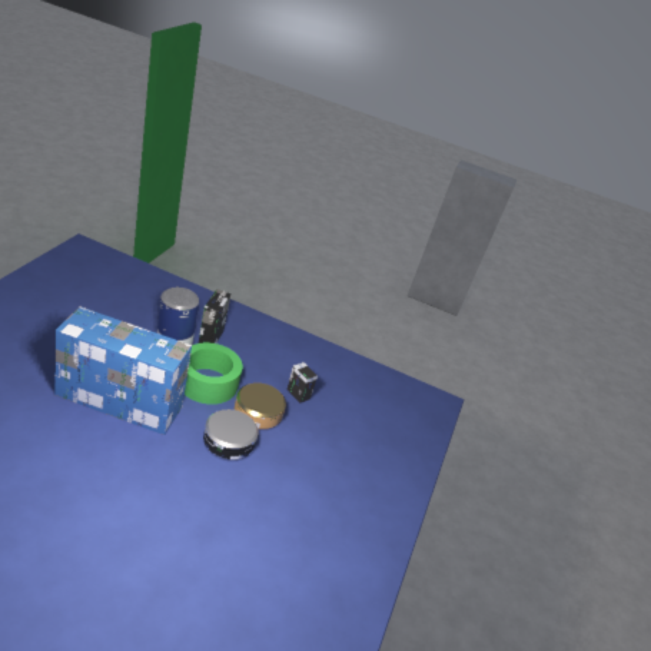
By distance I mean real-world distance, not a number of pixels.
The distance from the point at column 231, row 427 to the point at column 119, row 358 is 20.6cm.
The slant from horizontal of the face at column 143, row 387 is 90 deg.
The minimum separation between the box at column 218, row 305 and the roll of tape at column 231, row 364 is 3.8cm.
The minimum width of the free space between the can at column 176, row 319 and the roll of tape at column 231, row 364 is 1.6cm.
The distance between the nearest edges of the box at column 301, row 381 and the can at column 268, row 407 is 4.1cm.
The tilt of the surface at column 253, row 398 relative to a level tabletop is 0 deg.
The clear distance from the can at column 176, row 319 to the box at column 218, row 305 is 1.7cm.
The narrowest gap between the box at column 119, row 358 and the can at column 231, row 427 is 5.5cm.
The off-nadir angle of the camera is 56 deg.
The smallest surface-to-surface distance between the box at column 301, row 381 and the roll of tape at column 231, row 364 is 8.9cm.
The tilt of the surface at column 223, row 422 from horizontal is 0 deg.
